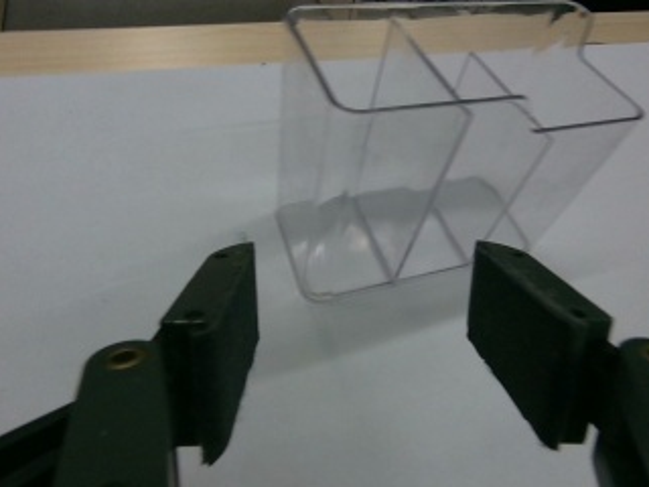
Query: Estimate depth: the spot at pixel x=122, y=289. (in m)
Result: 0.192
Query: What's the straight distance from the container at x=439, y=153 over to the spot at pixel x=331, y=396 (m)?
Result: 0.102
Query: Guess how far the container at x=439, y=153 is from the lens. (in m)
Result: 0.160
Query: The spot at pixel x=258, y=272 nearer to the lens than the spot at pixel x=331, y=396? Yes or no?
Result: no
Query: How far away does the spot at pixel x=337, y=345 sit from the point where this was shot (m)?
Result: 0.188
Query: Find the distance between the spot at pixel x=499, y=425 and the camera. (in m)
Result: 0.174
